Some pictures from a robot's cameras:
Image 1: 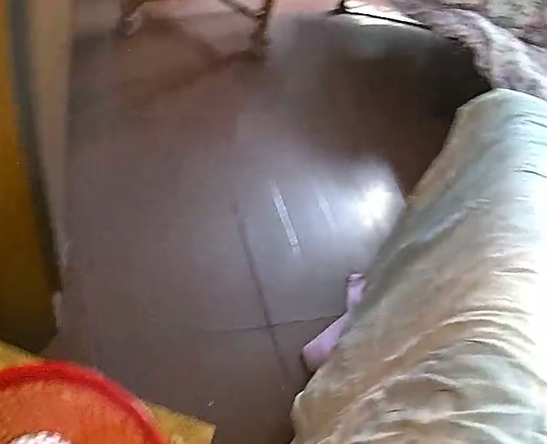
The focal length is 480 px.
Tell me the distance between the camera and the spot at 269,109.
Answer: 124.7 centimeters
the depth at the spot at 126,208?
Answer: 92.3 centimeters
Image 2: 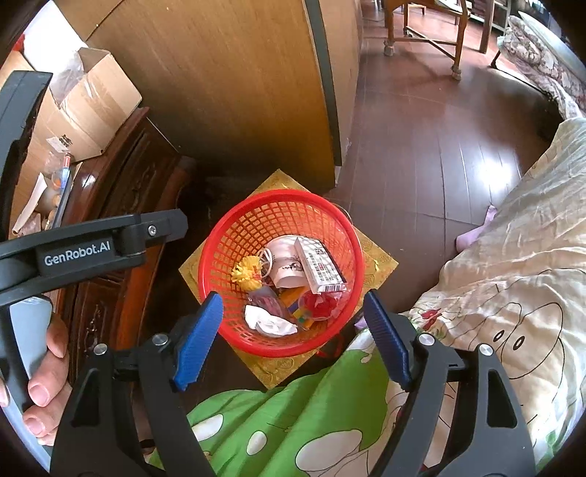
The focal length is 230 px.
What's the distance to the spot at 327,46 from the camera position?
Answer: 27.4 centimeters
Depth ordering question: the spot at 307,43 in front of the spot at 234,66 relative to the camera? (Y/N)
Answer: Y
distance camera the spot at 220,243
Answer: 31.8 centimeters
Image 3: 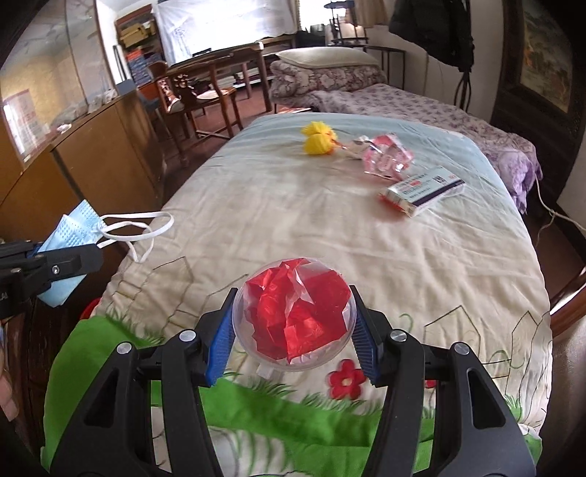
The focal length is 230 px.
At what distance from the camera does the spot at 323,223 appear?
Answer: 21.3 centimeters
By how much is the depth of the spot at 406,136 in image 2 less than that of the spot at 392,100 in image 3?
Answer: 42.6 centimeters
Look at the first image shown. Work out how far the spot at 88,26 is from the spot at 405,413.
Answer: 151.3 centimeters
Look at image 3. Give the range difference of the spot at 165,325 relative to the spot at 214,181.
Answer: -13.2 centimeters
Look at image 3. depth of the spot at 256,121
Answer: 44.8 centimeters
